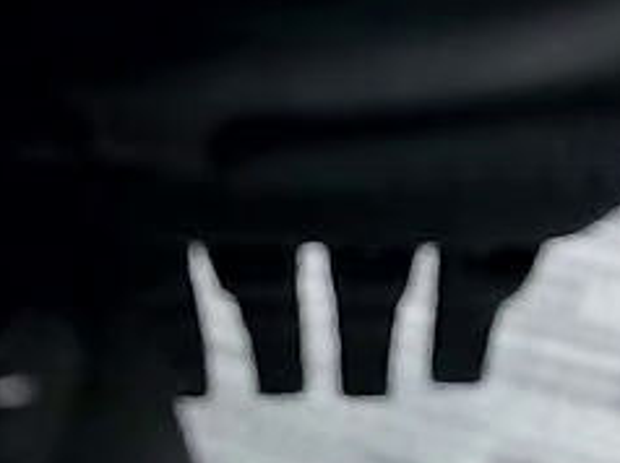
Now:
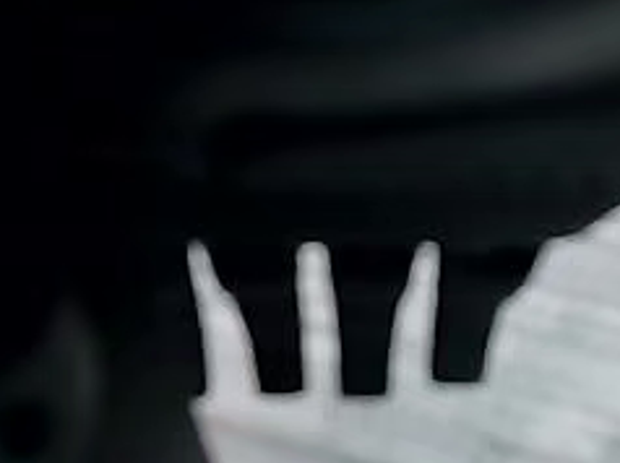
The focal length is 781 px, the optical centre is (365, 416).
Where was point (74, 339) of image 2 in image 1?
on the gripper
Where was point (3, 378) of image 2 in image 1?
on the gripper
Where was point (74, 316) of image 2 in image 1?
on the gripper
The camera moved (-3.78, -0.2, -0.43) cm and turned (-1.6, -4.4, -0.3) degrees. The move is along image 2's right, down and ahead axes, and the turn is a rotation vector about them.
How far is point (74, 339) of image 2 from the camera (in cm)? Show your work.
In image 1: it moves with the camera, so can't triangulate
Depth by eye ≈ 7.2 cm
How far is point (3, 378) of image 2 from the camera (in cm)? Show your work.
In image 1: it moves with the camera, so can't triangulate
Depth by eye ≈ 6.9 cm
